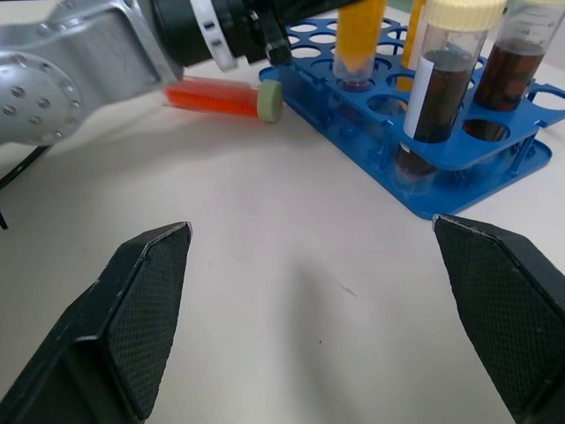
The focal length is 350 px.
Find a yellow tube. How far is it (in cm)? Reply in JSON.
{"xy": [359, 19], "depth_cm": 22.4}
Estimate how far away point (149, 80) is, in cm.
21.0
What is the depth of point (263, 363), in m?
0.154
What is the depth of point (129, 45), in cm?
19.2
